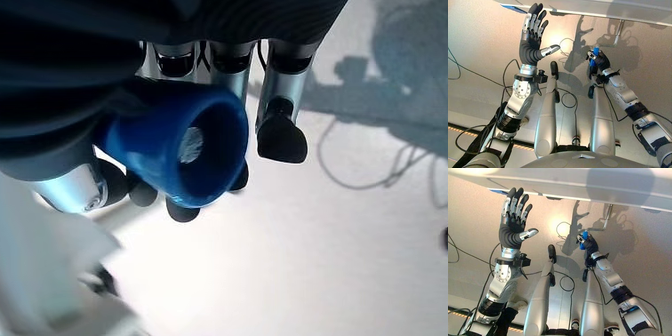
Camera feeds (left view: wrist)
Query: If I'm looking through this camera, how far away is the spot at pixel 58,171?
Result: 74 millimetres
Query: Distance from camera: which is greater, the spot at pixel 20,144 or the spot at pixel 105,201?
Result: the spot at pixel 105,201
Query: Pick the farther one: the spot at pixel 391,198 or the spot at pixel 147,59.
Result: the spot at pixel 391,198
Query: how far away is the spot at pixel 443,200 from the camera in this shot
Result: 534 millimetres
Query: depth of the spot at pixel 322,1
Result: 83 millimetres
